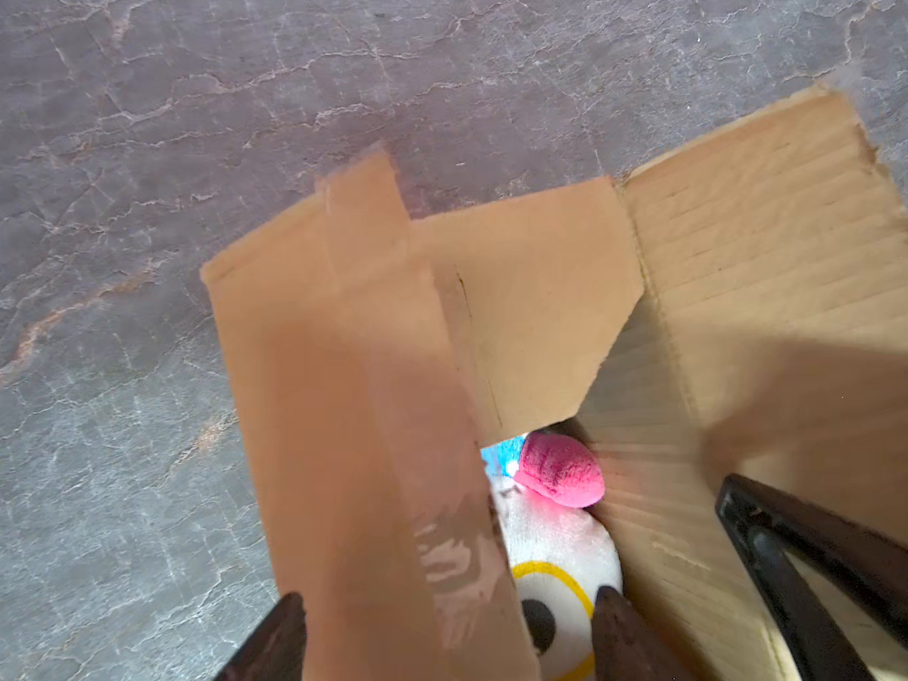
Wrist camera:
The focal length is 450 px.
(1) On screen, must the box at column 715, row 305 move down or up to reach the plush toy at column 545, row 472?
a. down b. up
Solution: a
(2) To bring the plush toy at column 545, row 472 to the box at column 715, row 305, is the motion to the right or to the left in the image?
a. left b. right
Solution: b
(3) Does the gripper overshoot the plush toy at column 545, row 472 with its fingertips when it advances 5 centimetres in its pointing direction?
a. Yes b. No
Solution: b
